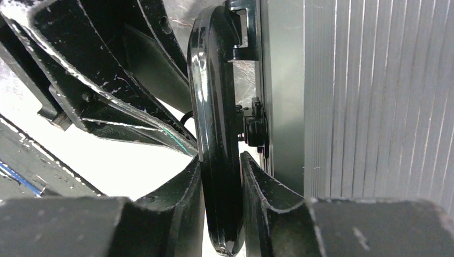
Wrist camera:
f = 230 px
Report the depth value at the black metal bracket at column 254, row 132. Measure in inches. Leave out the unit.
5.2
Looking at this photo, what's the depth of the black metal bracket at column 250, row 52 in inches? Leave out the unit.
4.8
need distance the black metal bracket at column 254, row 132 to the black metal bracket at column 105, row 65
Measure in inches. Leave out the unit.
3.2
